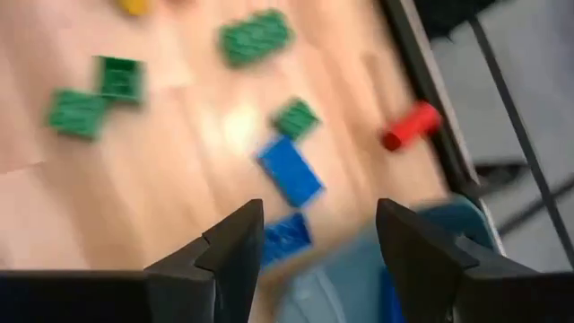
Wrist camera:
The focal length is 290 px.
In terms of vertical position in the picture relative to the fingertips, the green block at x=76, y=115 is further up.
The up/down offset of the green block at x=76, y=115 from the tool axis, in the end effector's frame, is 1.3 cm up.
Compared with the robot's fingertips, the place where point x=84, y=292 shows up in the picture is lower.
